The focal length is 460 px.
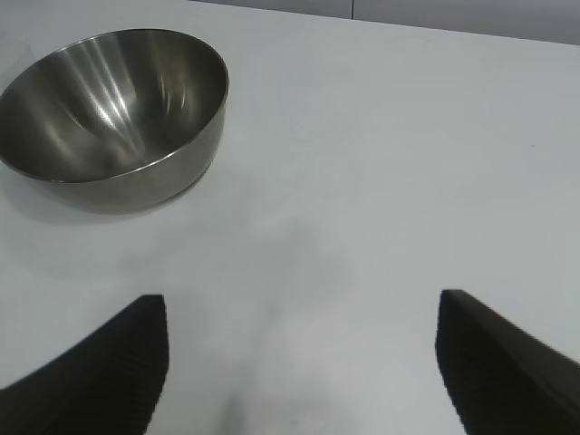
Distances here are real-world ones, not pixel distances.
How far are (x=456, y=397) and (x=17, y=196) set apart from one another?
0.461 meters

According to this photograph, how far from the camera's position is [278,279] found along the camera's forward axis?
15.27 inches

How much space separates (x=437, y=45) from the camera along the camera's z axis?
628 millimetres

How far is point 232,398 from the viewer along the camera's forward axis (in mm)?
325

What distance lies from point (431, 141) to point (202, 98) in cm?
24.9

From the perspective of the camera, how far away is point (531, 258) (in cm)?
39.9

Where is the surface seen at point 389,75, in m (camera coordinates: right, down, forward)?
(0.120, -0.164, 0.582)

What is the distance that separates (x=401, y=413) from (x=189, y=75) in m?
0.381

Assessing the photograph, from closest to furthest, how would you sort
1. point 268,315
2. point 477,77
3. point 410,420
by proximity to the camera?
point 410,420 < point 268,315 < point 477,77

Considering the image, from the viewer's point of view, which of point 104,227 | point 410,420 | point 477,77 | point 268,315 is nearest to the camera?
point 410,420

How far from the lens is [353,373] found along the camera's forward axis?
0.336 meters

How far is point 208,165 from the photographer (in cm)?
45.6

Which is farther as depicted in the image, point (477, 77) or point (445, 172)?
point (477, 77)

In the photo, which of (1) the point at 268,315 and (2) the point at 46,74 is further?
(2) the point at 46,74

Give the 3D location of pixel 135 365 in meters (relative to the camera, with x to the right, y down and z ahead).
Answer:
(-0.034, 0.034, 0.100)

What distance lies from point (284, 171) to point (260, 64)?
0.199 meters

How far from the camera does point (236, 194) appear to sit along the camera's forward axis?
1.485 feet

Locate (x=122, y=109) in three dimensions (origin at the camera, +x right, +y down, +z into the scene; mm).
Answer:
(-183, -106, 503)

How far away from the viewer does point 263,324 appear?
361 mm

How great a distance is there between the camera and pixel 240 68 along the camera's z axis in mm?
598

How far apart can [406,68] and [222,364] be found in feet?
1.417

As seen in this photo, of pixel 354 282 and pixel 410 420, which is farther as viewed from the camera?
pixel 354 282

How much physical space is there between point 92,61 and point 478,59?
1.515 ft
